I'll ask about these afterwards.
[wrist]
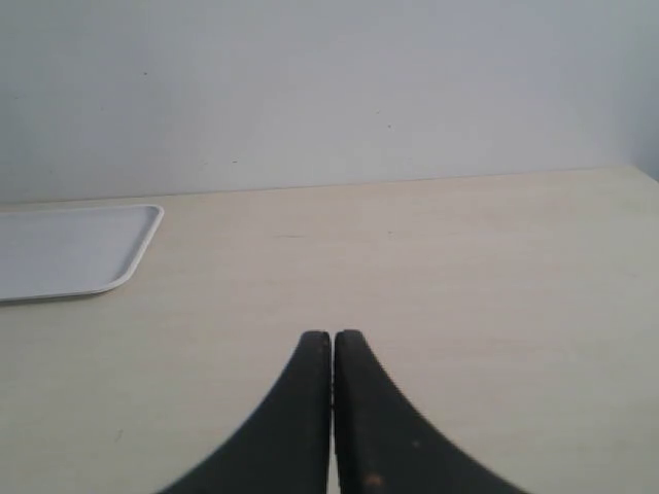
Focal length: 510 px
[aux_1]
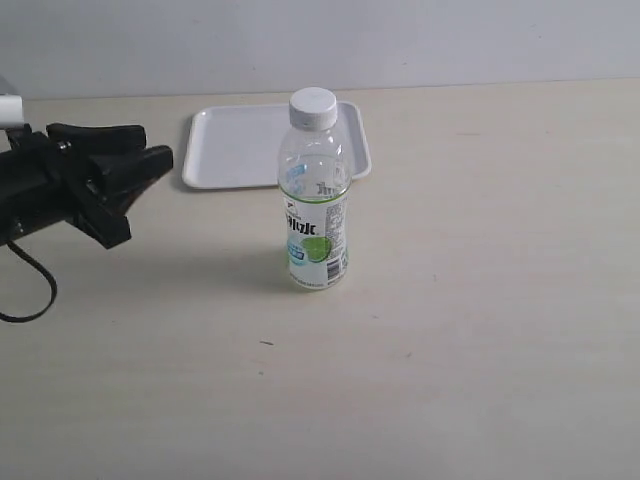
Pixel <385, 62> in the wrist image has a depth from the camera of 24 inches.
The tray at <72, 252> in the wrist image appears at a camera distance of 22 inches.
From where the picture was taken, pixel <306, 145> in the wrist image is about 27 inches away.
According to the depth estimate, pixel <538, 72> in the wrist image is 25 inches from the camera.
